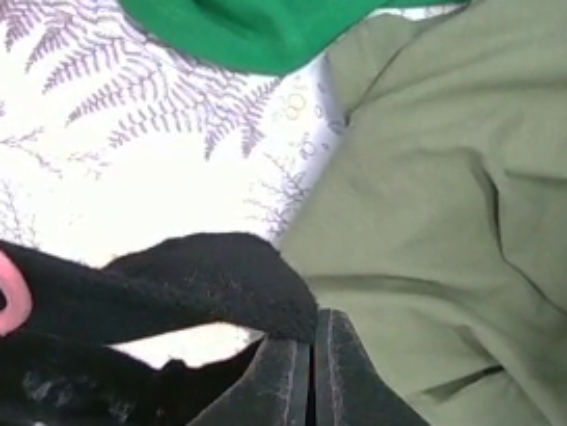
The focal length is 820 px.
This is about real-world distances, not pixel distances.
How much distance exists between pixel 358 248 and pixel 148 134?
114 mm

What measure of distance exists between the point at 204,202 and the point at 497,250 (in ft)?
0.467

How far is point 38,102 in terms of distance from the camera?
15.09 inches

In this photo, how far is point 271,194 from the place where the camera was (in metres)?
0.401

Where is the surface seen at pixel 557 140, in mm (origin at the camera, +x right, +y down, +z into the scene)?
(127, -34, 372)

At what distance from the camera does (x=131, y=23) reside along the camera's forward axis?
1.300 feet

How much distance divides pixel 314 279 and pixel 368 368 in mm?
264

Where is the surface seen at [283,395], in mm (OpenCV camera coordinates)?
(0, 22, 99)

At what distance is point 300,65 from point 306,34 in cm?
1.5

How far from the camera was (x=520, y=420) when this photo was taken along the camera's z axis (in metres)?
0.376

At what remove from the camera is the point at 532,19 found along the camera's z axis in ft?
1.206

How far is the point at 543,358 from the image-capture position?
1.220 feet

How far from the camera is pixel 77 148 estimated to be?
0.384 m

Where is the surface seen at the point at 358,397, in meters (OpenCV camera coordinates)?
(0.009, 0.022, 0.098)

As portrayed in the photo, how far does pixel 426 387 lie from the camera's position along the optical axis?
37.1cm

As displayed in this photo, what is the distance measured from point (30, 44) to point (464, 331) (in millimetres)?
241

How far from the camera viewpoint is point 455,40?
0.372 meters

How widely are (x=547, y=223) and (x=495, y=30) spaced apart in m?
0.094
